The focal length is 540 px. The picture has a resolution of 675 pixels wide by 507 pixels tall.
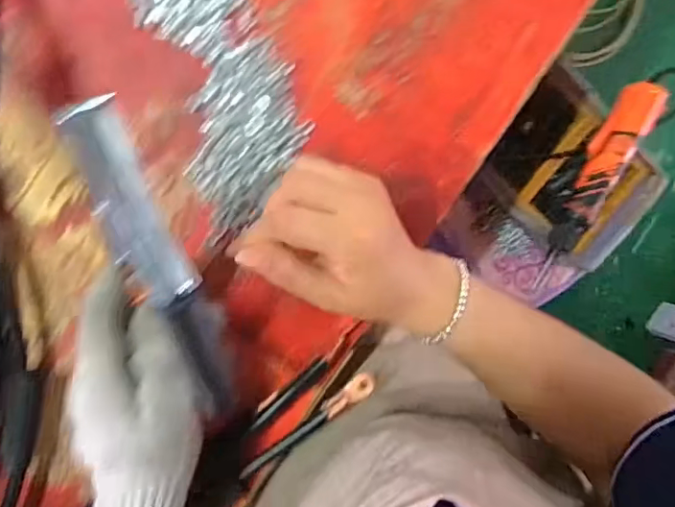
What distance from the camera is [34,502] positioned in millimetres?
363

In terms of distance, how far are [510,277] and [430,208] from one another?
0.403 meters

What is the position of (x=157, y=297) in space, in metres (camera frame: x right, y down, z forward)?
(-0.077, 0.018, 0.228)

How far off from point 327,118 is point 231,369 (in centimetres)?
18.2

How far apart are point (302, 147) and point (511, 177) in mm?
429

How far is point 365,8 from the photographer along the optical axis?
0.359 meters

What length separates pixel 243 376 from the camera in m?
0.371

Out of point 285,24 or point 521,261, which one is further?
point 521,261

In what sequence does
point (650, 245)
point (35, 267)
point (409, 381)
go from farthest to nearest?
point (650, 245) → point (409, 381) → point (35, 267)

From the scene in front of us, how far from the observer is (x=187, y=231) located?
35.1 cm

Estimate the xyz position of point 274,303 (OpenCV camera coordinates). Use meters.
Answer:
(-0.045, 0.034, 0.381)

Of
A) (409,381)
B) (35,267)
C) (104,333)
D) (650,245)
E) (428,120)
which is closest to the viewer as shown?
(104,333)

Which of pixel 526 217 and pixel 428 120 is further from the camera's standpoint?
pixel 526 217

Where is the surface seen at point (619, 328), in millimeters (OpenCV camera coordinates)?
(688, 178, 1366)

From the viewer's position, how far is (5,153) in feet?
1.066

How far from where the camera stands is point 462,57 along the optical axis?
0.377m

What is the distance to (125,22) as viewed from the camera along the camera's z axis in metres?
0.332

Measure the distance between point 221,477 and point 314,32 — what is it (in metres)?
0.305

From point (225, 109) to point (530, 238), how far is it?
1.704 ft

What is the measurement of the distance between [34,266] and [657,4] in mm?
1681

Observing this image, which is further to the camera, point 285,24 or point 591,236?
point 591,236

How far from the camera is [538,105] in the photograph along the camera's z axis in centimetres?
69.2

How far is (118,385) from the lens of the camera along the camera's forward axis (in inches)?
10.79
